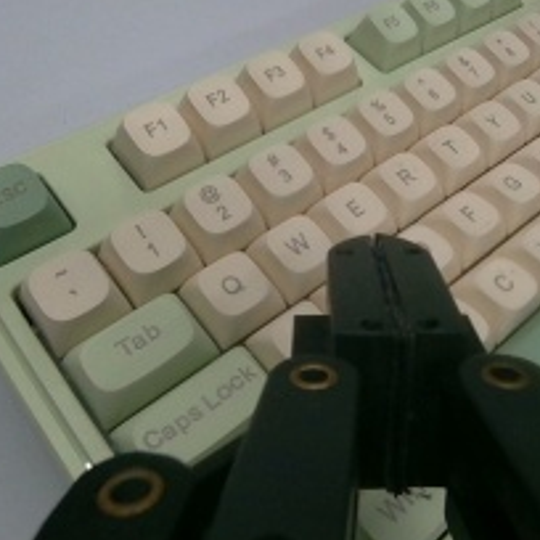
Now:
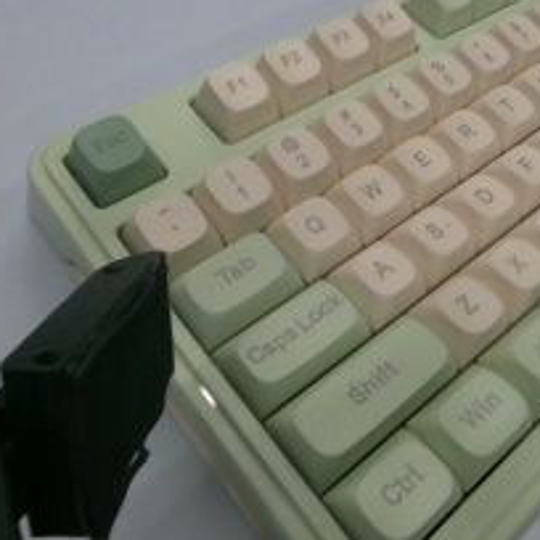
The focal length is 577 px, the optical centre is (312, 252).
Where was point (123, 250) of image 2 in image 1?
[17, 314]
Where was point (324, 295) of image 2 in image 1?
[236, 367]
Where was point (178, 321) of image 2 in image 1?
[72, 398]
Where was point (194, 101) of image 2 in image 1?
[112, 143]
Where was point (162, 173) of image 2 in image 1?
[69, 225]
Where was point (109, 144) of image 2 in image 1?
[6, 196]
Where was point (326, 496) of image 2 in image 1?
out of view
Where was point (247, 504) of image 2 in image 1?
out of view
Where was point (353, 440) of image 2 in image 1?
out of view
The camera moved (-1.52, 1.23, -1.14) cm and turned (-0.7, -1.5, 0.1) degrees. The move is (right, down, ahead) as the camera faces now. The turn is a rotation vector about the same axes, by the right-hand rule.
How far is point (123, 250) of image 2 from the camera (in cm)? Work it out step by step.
Same point in image 1: (17, 314)
Lens distortion: small
Without the rotation = (17, 314) rotated by (0.7, 1.5, -0.1) degrees = (36, 307)
Disparity in x = 36 - 123 = -87 px
Pixels from centre = 36 - 312 = -276 px
Depth = (focal length * move right - pixels from centre * move ahead) / disparity = (577 * (-1.52) - (-276) * (-1.14)) / (-87) = (-877.04 - 314.64) / (-87) = -1191.68 / (-87) = 13.7 cm
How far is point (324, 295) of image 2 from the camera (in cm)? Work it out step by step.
Same point in image 1: (236, 367)
Lens distortion: small
Without the rotation = (236, 367) rotated by (0.7, 1.5, -0.1) degrees = (252, 359)
Disparity in x = 252 - 324 = -72 px
Pixels from centre = 252 - 312 = -60 px
Depth = (focal length * move right - pixels from centre * move ahead) / disparity = (577 * (-1.52) - (-60) * (-1.14)) / (-72) = (-877.04 - 68.4) / (-72) = -945.44 / (-72) = 13.1 cm
